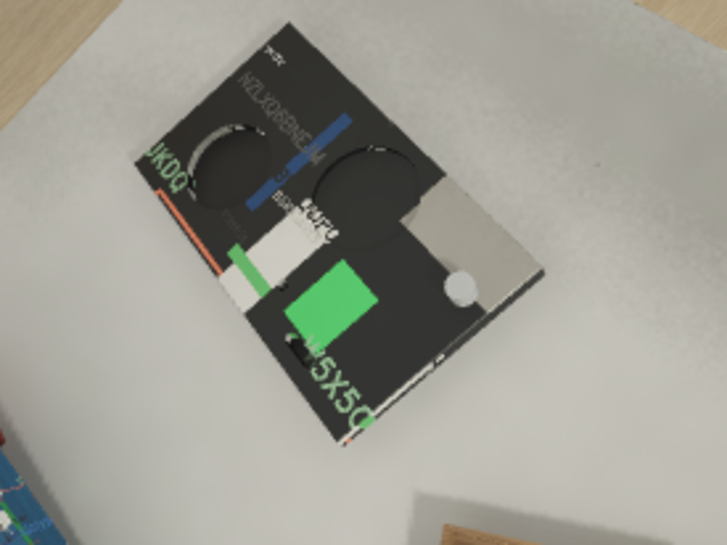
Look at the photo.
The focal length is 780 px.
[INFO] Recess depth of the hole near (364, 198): 3 mm
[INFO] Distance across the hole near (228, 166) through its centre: 44 mm
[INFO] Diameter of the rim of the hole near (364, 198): 49 mm
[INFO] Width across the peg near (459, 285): 11 mm
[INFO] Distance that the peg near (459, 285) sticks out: 8 mm
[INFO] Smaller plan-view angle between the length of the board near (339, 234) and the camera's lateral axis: 52 deg
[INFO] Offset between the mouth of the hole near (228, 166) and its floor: 5 mm
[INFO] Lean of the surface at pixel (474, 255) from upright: 90 deg
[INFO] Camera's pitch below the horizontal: 62 deg
